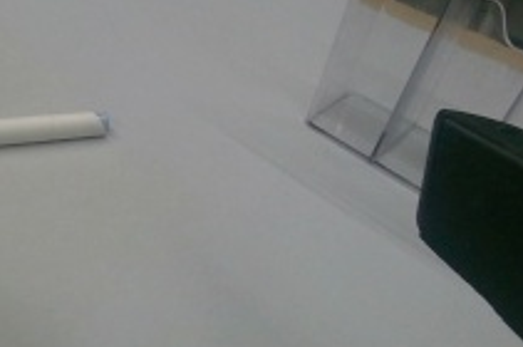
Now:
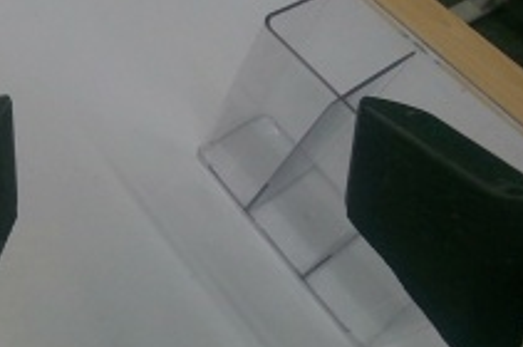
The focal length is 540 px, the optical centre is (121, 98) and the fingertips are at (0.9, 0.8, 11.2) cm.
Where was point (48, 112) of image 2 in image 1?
[157, 103]
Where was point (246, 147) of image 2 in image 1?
[347, 116]
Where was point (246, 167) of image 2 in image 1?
[355, 129]
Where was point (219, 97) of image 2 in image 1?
[309, 84]
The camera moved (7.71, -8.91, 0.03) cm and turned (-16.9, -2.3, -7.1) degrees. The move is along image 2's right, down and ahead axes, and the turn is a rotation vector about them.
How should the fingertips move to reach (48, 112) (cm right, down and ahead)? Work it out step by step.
Same point in image 1: (157, 103)
Lens distortion: small
Without the rotation = (157, 103) rotated by (16.9, 2.3, 7.1) degrees = (190, -54)
Shift in y = -54 - 112 = -166 px
Pixels from centre = -54 - 98 = -152 px
Depth = (focal length × move down - pixels from centre × move ahead) / shift = (540 × (-8.91) - (-152) × 0.03) / (-166) = (-4811.4 - (-4.56)) / (-166) = -4806.84 / (-166) = 29.0 cm
Right of the camera = (x - centre x) × depth / focal length = (48 - 121) × 29.0 / 540 = -3.9 cm
Down from the camera = (y - centre y) × depth / focal length = (112 - 98) × 29.0 / 540 = 0.8 cm
From the fingertips = (right, down, depth) - fingertips = (-3.9, 0.8, 29.0) - (0.9, 0.8, 11.2) = (-4.8, 0.0, 17.8) cm
Would closing now pinch that exact spot? no
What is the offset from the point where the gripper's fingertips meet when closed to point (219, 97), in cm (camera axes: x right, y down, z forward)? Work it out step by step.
Same point in image 1: (309, 84)
Lens distortion: small
Without the rotation = (309, 84) rotated by (16.9, 2.3, 7.1) degrees = (354, -56)
Shift in y = -56 - 97 = -153 px
Pixels from centre = -56 - 98 = -154 px
Depth = (focal length × move down - pixels from centre × move ahead) / shift = (540 × (-8.91) - (-154) × 0.03) / (-153) = (-4811.4 - (-4.62)) / (-153) = -4806.78 / (-153) = 31.4 cm
Right of the camera = (x - centre x) × depth / focal length = (219 - 121) × 31.4 / 540 = 5.7 cm
Down from the camera = (y - centre y) × depth / focal length = (97 - 98) × 31.4 / 540 = -0.1 cm
From the fingertips = (right, down, depth) - fingertips = (5.7, -0.1, 31.4) - (0.9, 0.8, 11.2) = (4.8, -0.9, 20.2) cm
Would closing now pinch that exact spot? no
